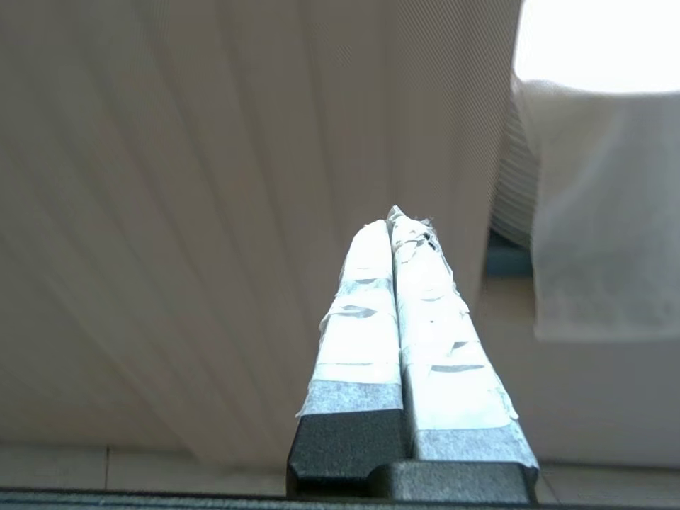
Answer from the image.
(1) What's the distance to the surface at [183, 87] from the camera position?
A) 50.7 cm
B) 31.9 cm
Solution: B
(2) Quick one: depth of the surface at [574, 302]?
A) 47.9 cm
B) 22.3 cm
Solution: A
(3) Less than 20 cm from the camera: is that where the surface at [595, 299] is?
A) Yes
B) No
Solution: B
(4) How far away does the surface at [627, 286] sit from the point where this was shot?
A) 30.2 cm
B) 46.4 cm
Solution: B
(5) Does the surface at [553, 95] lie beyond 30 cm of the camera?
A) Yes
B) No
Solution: A
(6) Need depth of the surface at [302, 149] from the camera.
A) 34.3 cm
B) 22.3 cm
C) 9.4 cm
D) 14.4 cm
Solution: A
